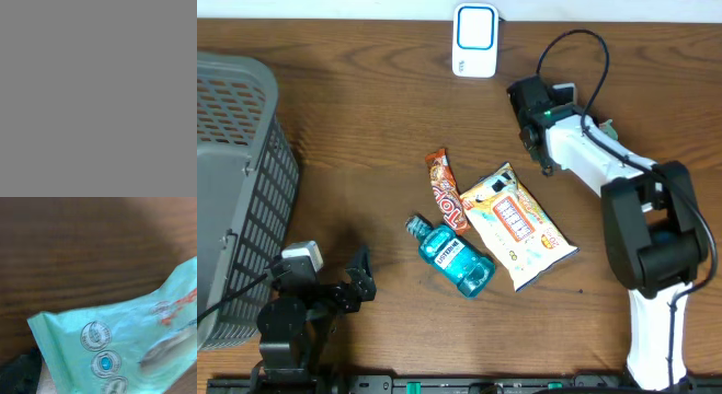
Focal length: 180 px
how far is the mint-green packet @ (129, 344) off the gripper line vertically in the hand cam
up: 0.8 centimetres
What side-to-side motion aligns the claw with the mint-green packet @ (129, 344)?
right: 0.7 centimetres
